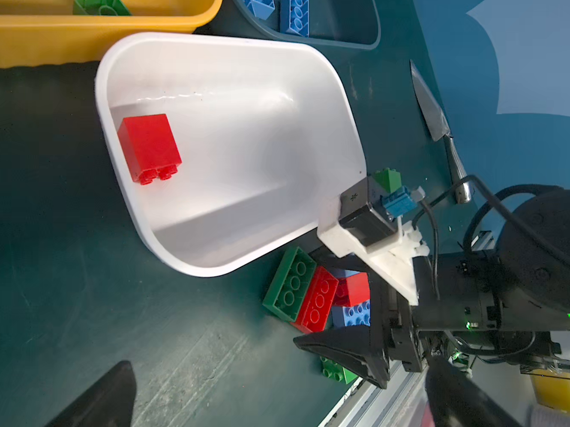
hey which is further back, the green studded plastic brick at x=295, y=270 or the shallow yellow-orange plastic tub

green studded plastic brick

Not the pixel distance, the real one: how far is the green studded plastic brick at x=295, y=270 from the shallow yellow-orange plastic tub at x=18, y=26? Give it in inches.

10.3

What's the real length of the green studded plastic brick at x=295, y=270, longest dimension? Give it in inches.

2.6

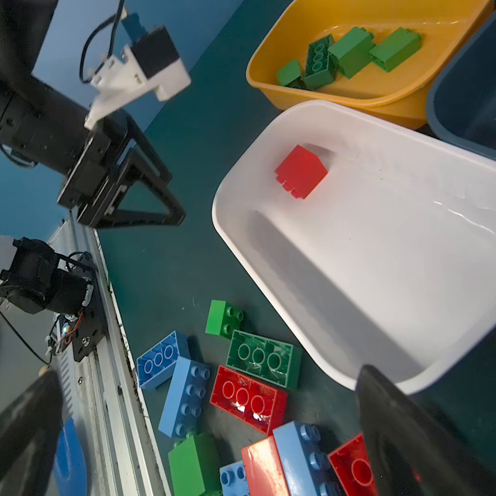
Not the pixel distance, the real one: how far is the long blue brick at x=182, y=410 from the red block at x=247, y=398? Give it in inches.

2.7

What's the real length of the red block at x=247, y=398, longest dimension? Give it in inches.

2.7

